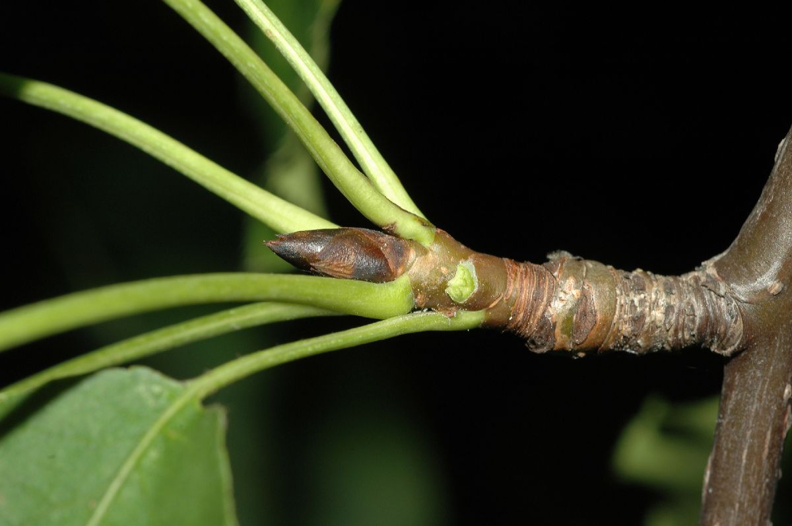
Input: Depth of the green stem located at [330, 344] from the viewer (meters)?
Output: 0.061 metres
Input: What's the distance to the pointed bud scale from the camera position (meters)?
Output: 0.063 metres
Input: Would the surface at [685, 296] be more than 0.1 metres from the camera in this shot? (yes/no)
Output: no
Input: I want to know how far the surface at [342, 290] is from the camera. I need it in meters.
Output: 0.061 metres
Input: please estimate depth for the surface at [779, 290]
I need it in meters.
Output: 0.070 metres
